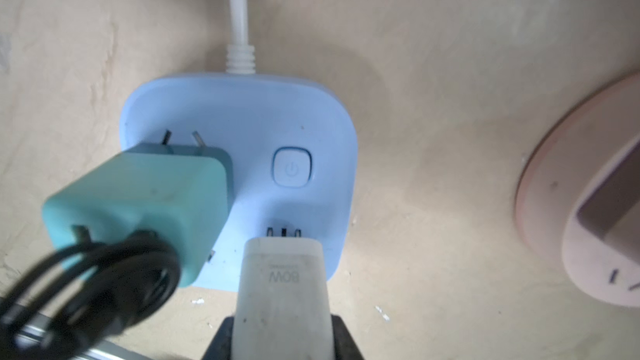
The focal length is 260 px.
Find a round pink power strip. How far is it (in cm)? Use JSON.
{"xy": [586, 197], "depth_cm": 10.5}
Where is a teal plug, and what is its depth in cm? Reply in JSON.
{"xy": [160, 189], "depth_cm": 8.6}
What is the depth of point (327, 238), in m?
0.135
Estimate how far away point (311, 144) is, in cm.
11.6
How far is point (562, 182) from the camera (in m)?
0.113
